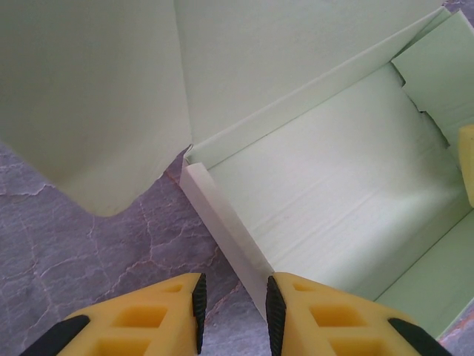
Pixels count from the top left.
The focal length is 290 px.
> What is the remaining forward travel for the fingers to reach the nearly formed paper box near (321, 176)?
0.07 m forward.
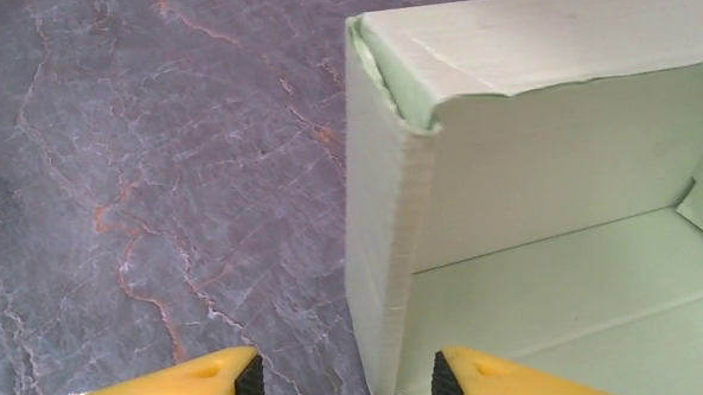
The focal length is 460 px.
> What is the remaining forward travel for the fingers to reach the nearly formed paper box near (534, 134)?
0.06 m forward.
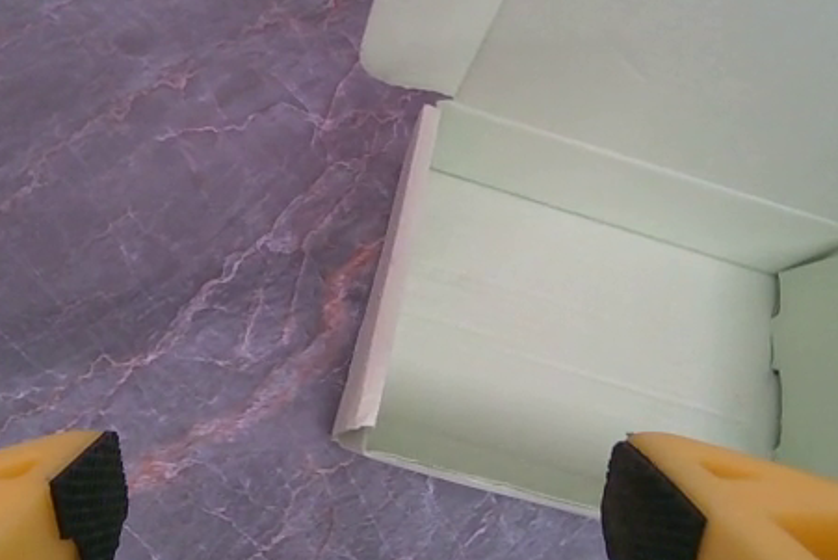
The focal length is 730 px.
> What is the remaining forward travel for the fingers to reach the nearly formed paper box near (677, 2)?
0.11 m forward.
